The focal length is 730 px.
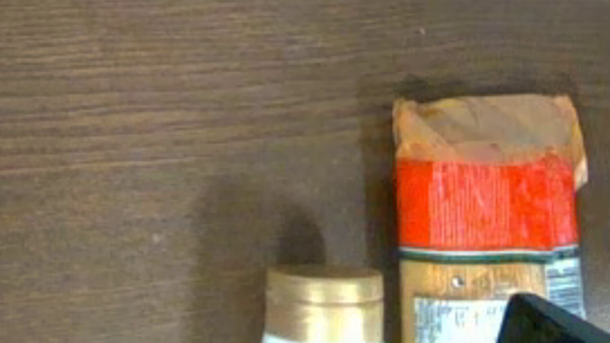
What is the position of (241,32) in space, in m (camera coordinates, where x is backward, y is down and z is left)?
(-0.345, -0.066, 0.031)

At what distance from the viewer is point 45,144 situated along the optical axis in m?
0.313

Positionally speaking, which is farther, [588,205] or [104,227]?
[588,205]

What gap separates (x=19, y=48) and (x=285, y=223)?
14.8cm

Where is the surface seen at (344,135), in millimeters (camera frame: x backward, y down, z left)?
(-361, -18, -17)

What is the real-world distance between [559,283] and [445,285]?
5.3 centimetres

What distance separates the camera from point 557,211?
36.3cm

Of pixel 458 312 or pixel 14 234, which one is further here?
pixel 458 312

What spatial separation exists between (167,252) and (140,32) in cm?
10.2

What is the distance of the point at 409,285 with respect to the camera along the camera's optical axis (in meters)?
0.353

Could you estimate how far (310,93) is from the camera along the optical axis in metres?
0.356

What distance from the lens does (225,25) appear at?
1.124 ft

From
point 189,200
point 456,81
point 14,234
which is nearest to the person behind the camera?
point 14,234

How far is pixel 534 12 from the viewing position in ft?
1.307

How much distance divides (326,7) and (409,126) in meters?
0.069

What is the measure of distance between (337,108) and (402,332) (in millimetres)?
106

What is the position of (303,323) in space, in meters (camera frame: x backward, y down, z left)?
(-0.311, 0.061, 0.002)

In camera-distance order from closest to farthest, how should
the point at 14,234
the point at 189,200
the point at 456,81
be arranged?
the point at 14,234
the point at 189,200
the point at 456,81

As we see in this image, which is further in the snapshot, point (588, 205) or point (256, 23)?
point (588, 205)

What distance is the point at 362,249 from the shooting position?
1.189ft

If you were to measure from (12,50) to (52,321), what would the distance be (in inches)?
4.81

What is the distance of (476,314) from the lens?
34.5 cm

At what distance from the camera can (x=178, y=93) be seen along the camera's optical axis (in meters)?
0.334
